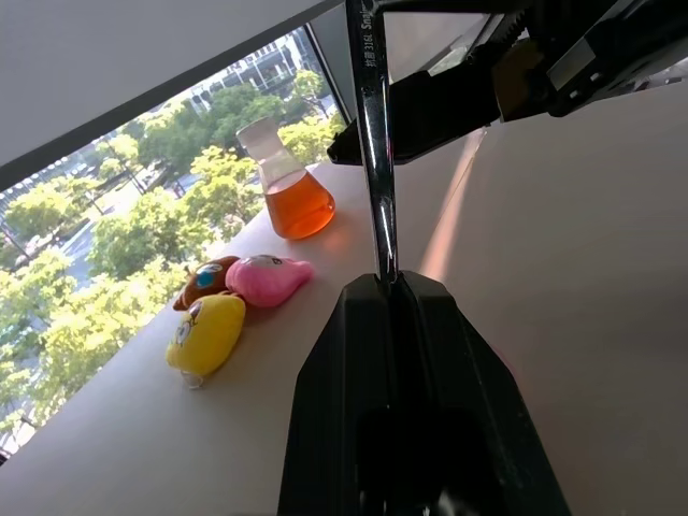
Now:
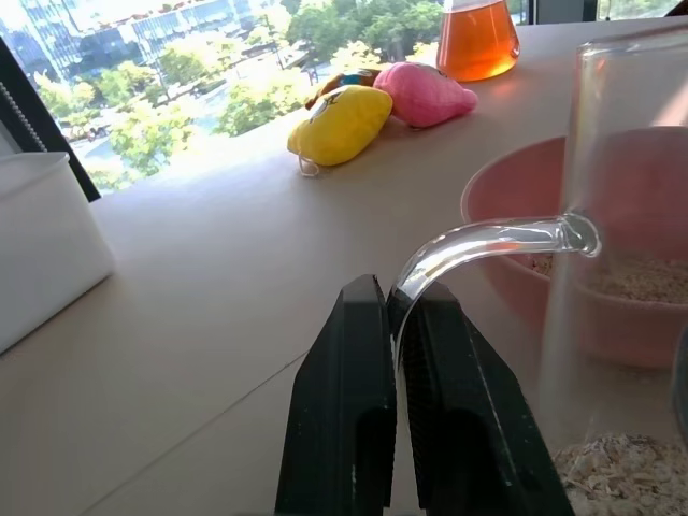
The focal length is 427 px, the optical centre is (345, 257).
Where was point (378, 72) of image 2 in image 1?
[227, 266]
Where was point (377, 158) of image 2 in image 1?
[245, 349]
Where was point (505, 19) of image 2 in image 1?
[313, 186]
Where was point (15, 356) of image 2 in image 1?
out of view
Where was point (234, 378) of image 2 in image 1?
out of view
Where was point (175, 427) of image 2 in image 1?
out of view
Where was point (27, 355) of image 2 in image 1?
out of view
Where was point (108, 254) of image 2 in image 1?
out of view
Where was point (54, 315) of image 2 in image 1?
out of view
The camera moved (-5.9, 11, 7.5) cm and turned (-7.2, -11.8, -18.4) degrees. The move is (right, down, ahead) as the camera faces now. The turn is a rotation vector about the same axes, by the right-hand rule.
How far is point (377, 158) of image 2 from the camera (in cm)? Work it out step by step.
In image 1: (245, 349)
Lens distortion: small
With the camera's turn undone = (245, 349) rotated by (7.2, 11.8, 18.4) degrees = (320, 272)
Parallax in y = 272 - 158 = 114 px
Pixels from centre = 272 - 257 = 15 px
Depth = (focal length * move down - pixels from centre * move ahead) / parallax = (427 * 11 - 15 * 7.5) / 114 = (4697 - 112.5) / 114 = 4584.5 / 114 = 40.2 cm
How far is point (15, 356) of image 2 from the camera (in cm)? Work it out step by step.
In image 1: out of view, so can't triangulate
Estimated depth: about 26.8 cm
